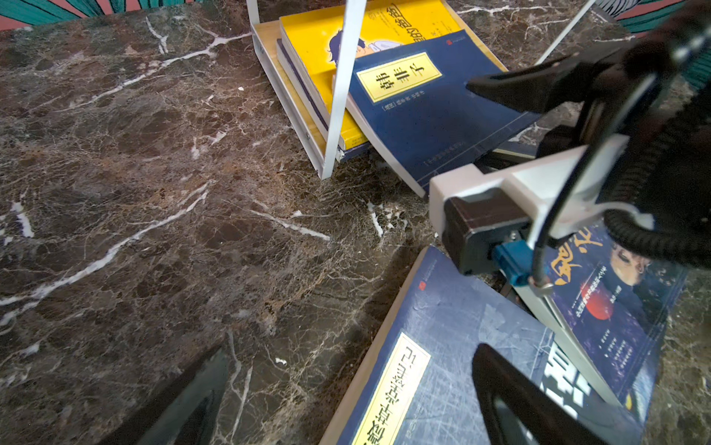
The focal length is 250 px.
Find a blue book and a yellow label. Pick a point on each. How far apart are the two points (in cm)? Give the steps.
Blue book: at (428, 124), depth: about 22.8 cm
Yellow label: at (408, 360), depth: about 19.9 cm
Gap across the image: about 18.7 cm
Depth gap = 22.8 - 19.9 = 2.9 cm
Distance = sqrt(gap across the image^2 + depth gap^2) = sqrt(18.7^2 + 2.9^2) = 18.9 cm
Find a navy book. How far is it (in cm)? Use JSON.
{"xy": [616, 291], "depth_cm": 23.9}
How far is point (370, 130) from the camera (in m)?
0.21
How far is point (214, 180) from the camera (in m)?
0.26
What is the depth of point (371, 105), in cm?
22.4
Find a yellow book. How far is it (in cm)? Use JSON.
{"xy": [406, 22], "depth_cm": 28.9}
